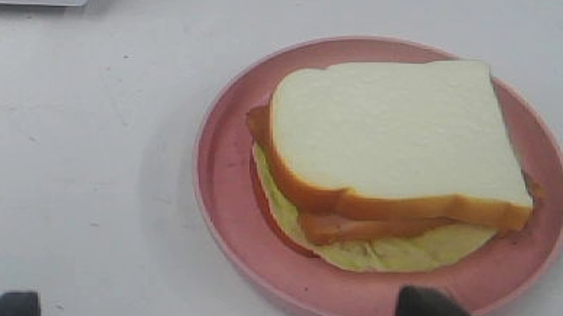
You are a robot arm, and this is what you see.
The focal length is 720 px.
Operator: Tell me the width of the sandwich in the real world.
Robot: It measures about 141mm.
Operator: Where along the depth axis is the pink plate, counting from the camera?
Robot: 384mm or so.
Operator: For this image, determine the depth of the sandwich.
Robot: It's about 384mm away.
